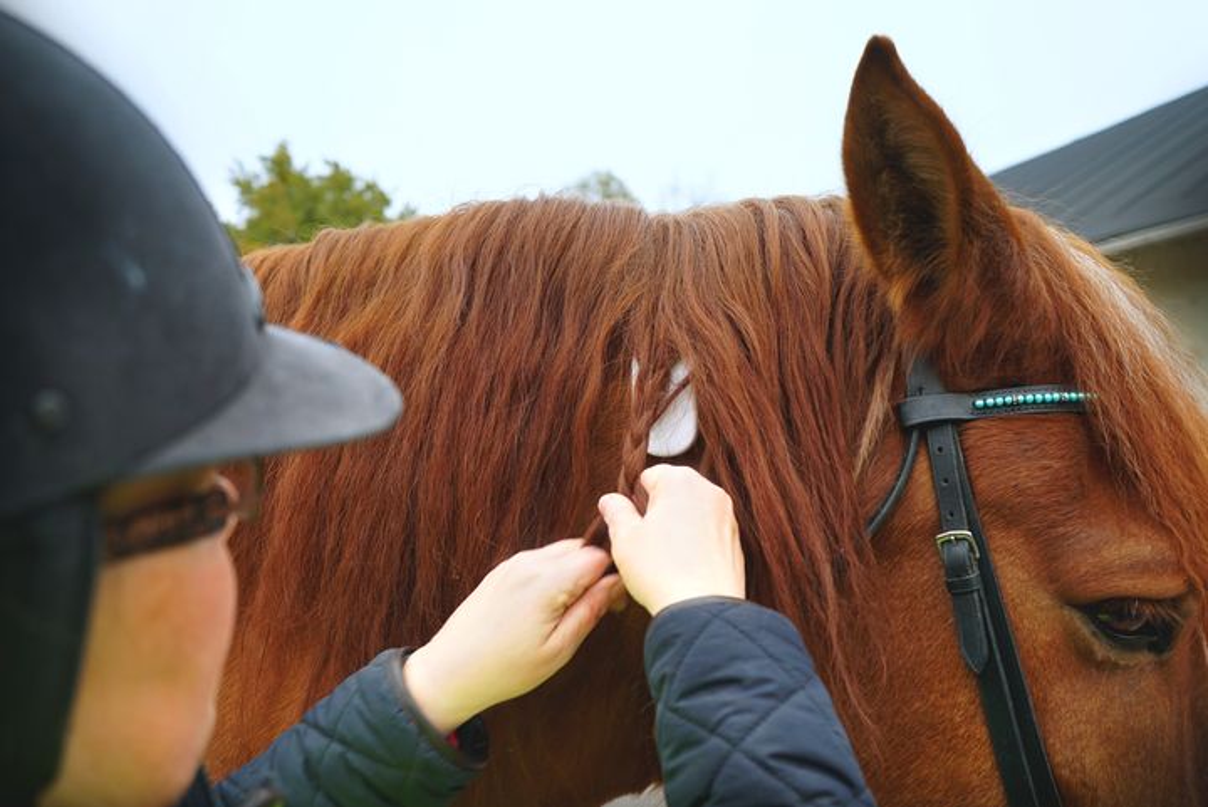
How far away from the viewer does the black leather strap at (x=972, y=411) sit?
The black leather strap at (x=972, y=411) sits about 66 cm away.
